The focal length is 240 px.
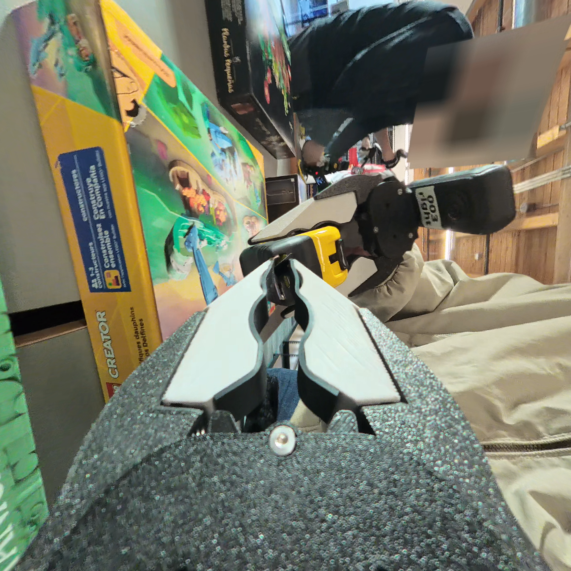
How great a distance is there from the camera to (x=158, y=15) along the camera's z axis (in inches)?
9.81

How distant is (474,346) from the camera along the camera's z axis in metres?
0.297

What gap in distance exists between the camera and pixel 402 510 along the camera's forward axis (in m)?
0.042

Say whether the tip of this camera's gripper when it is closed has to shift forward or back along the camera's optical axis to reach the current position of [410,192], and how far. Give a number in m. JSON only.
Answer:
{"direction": "forward", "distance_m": 0.074}

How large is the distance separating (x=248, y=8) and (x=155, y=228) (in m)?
0.403

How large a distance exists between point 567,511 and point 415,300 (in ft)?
0.830

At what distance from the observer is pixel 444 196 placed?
0.615 ft

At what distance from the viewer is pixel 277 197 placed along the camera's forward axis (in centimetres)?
54.9

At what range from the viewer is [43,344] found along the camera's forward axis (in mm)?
144

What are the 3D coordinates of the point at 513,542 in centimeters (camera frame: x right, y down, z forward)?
(4.0, 4.5, 4.2)

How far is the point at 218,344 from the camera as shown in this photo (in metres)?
0.080

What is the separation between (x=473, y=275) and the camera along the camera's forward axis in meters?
4.279

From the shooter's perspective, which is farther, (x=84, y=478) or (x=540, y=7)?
(x=540, y=7)

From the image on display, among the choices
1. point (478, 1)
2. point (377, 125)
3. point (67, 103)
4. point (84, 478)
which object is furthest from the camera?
point (478, 1)

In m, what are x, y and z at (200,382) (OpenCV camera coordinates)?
(-0.024, 0.027, 0.068)

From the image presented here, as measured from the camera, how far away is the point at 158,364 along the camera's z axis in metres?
0.073

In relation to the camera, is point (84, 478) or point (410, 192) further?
point (410, 192)

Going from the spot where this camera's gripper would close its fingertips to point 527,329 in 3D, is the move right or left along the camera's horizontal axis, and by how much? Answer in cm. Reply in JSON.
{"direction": "right", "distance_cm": 29.1}

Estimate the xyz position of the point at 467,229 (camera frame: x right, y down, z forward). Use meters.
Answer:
(0.135, -0.042, 0.178)

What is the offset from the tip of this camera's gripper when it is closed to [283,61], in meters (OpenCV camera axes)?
(-0.004, -0.512, 0.410)

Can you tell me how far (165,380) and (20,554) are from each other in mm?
99

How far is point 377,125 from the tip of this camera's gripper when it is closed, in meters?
0.996

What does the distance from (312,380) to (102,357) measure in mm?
172

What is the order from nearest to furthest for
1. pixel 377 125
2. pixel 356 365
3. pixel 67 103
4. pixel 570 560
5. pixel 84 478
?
1. pixel 84 478
2. pixel 356 365
3. pixel 67 103
4. pixel 570 560
5. pixel 377 125

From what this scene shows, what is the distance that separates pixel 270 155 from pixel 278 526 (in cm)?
73.2

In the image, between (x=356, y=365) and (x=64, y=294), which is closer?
(x=356, y=365)

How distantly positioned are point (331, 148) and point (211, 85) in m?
0.706
